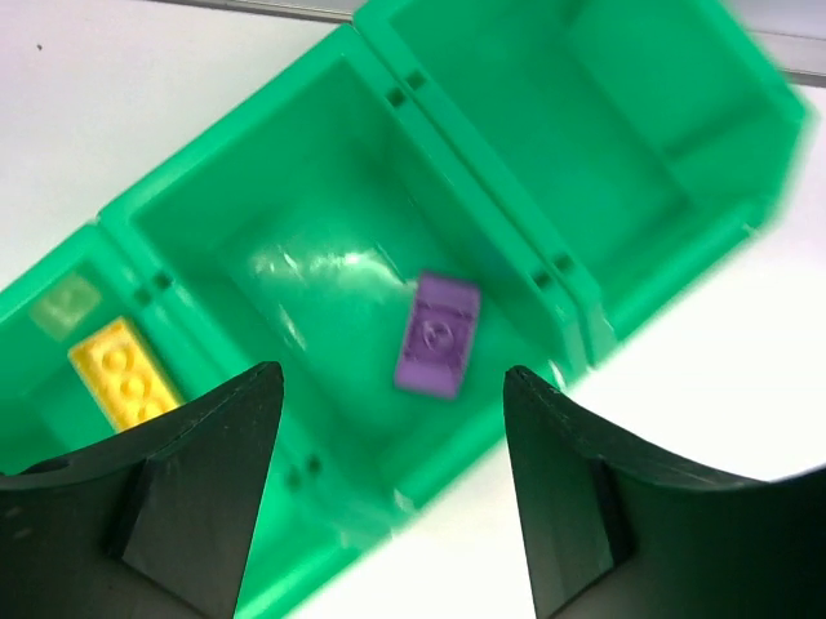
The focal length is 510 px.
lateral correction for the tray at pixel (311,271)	Left
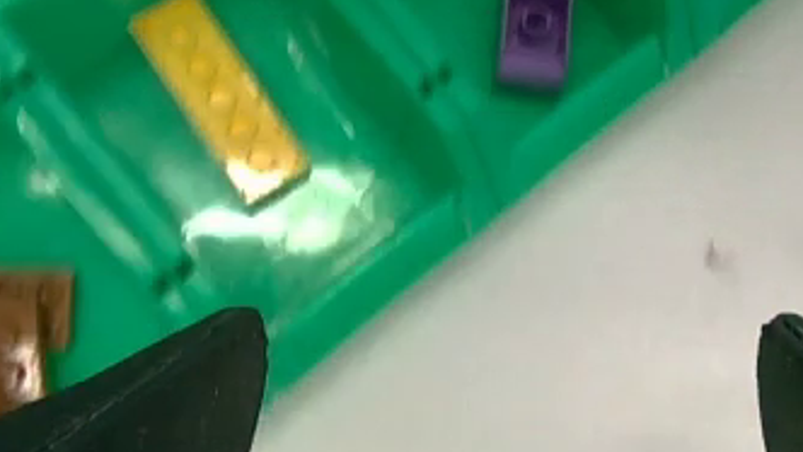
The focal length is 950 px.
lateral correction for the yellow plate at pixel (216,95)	Left
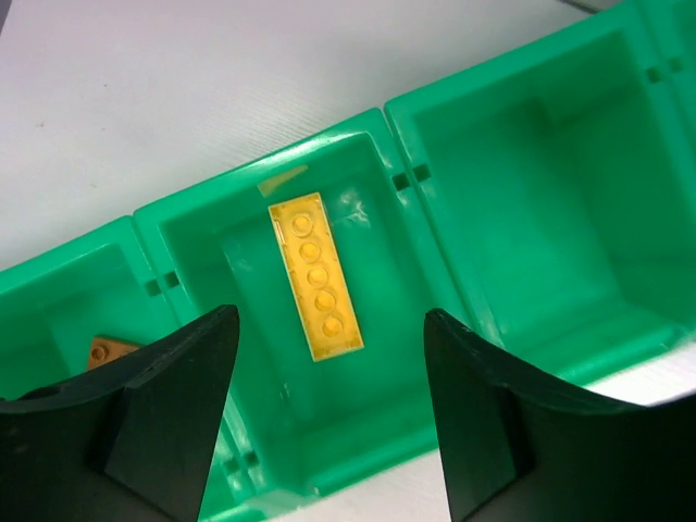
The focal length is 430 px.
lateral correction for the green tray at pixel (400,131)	Right
